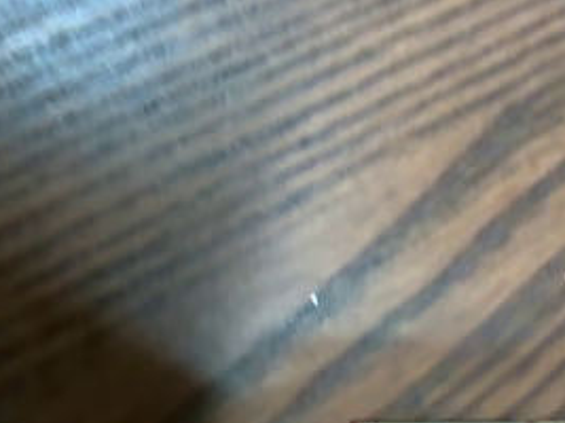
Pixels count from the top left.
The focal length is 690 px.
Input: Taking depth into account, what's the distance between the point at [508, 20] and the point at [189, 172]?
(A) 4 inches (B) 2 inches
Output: B
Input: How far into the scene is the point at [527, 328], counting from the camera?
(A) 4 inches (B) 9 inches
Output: A
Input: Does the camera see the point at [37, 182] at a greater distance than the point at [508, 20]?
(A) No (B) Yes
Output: A
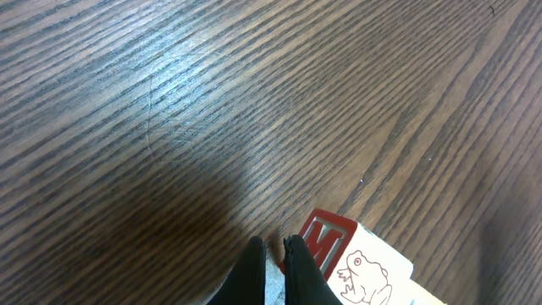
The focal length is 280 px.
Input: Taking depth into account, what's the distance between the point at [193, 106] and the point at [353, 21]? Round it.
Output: 3 inches
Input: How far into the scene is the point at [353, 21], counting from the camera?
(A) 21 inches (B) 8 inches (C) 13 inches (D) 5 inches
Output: D
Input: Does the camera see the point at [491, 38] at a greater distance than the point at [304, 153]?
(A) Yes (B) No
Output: A
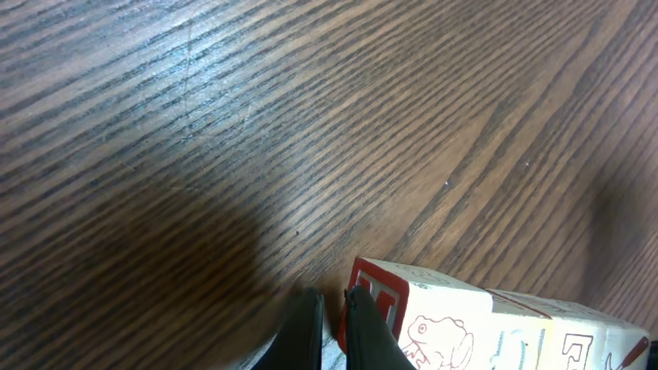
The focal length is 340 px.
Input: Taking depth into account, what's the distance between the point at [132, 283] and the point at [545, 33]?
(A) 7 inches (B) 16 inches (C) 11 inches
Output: A
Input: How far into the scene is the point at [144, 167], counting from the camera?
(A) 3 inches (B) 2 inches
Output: A
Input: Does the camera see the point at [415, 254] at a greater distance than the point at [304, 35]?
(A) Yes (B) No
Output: A
